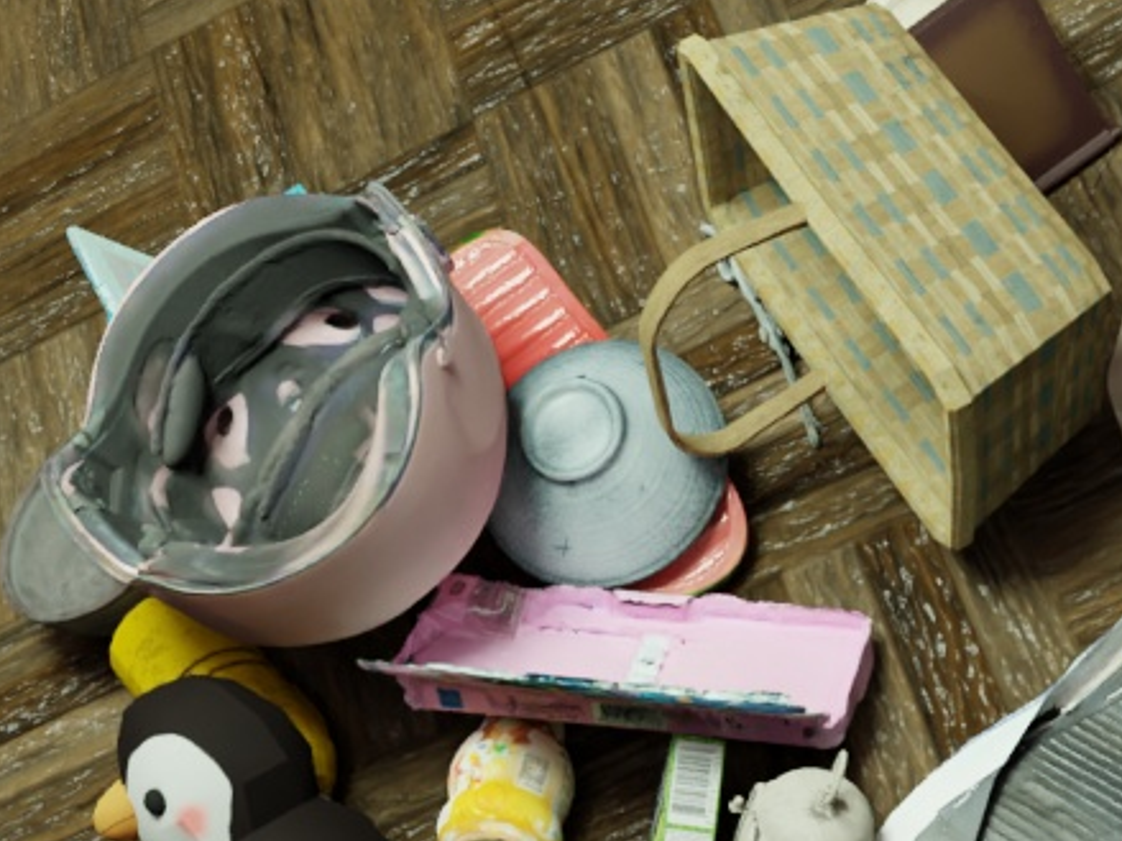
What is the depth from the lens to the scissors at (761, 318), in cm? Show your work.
Edges: (782, 219), (817, 447)
Physical size across the view ≈ 12.4 cm
Apparent size = √((817 − 782)² + (447 − 219)²) = 231 px
Focal length ≈ 2350 px
Distance from the camera = focal length × physical size / apparent size = 2350 × 12.4 / 231 = 126.1 cm
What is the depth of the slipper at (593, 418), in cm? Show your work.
Edges: (458, 245), (715, 588)
Physical size across the view ≈ 22.9 cm
Apparent size = √((715 − 458)² + (588 − 245)²) = 429 px
Distance from the camera = focal length × physical size / apparent size = 2350 × 22.9 / 429 = 125.4 cm
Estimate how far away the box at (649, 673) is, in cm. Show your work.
Edges: (364, 666), (854, 715)
Physical size across the view ≈ 23.7 cm
Apparent size = √((854 − 364)² + (715 − 666)²) = 492 px
Distance from the camera = focal length × physical size / apparent size = 2350 × 23.7 / 492 = 113.2 cm
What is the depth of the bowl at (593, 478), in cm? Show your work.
Edges: (608, 338), (608, 589)
Physical size across the view ≈ 12.7 cm
Apparent size = 589 − 338 = 251 px
Distance from the camera = focal length × physical size / apparent size = 2350 × 12.7 / 251 = 118.9 cm
